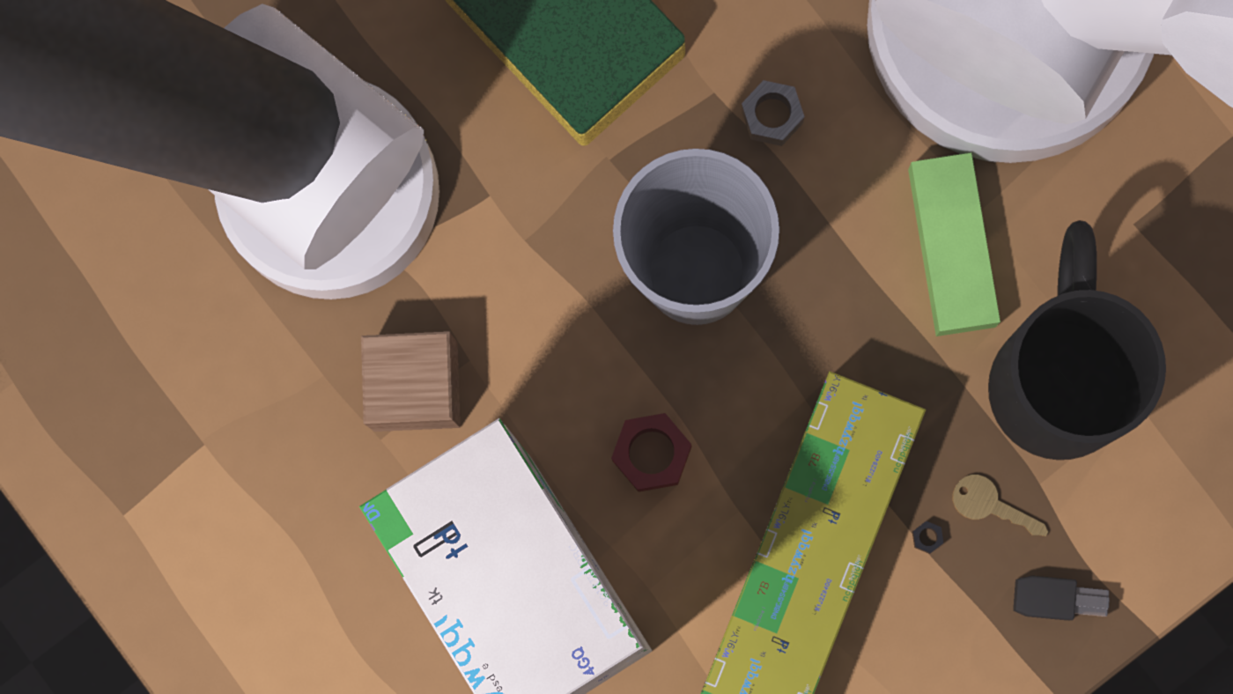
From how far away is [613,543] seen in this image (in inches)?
45.05

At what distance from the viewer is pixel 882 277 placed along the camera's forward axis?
3.792 ft

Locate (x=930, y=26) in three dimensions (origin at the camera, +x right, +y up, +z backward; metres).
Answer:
(0.130, 0.133, -1.035)

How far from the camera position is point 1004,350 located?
1.103 meters

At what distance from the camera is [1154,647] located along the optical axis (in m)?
1.857

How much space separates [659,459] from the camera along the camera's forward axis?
1.149 metres

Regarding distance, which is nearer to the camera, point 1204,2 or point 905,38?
point 1204,2

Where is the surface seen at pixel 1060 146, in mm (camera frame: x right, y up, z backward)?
(202, 91, -1137)

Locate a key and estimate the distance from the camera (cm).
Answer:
[989, 503], 113.8 cm

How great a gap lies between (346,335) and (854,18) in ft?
0.919

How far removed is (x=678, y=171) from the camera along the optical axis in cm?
107.0

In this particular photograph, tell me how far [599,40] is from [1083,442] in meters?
0.286

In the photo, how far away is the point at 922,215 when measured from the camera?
3.743ft

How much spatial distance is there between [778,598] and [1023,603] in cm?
11.3

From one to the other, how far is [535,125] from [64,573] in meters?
0.301

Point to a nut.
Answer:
(929, 527)

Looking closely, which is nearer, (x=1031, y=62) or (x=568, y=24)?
(x=1031, y=62)

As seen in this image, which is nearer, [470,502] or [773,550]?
[470,502]

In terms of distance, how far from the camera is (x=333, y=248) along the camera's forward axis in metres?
1.055
